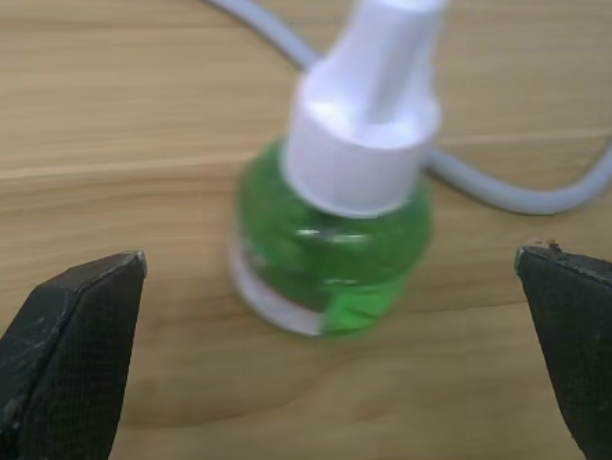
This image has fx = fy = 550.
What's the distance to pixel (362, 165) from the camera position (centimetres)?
That's 9.5 cm.
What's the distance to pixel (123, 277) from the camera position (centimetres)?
That's 9.0 cm.
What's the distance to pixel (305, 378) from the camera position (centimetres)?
That's 12.9 cm.
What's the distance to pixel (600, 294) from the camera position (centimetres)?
That's 7.8 cm.
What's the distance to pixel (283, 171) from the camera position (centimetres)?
That's 11.0 cm.
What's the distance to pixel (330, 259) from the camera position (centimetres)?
That's 11.2 cm.
